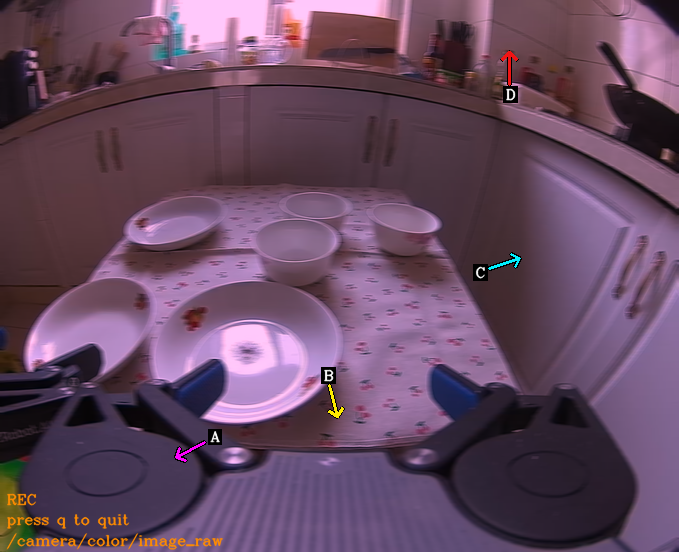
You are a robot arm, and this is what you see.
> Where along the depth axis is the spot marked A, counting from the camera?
5.0 cm
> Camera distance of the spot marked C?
77.4 cm
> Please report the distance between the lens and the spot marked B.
25.9 cm
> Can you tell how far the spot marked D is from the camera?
79.1 cm
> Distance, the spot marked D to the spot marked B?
132.5 cm
